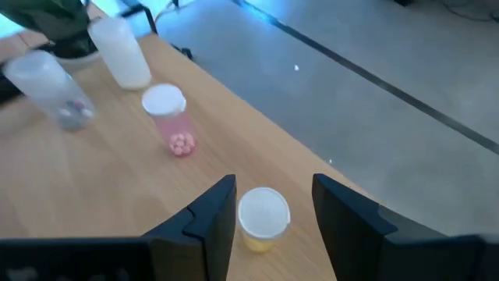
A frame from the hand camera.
(1) Which half of the picture (right or left) would you mask so that the pink bottle at column 173, row 125 disappears?
[A] left [B] right
Solution: A
(2) To push the pink bottle at column 173, row 125 toward the pale yellow bottle at column 261, row 222, should I put my hand on the right or left side of the pink bottle at column 173, row 125, as seen from the camera?
[A] left [B] right
Solution: A
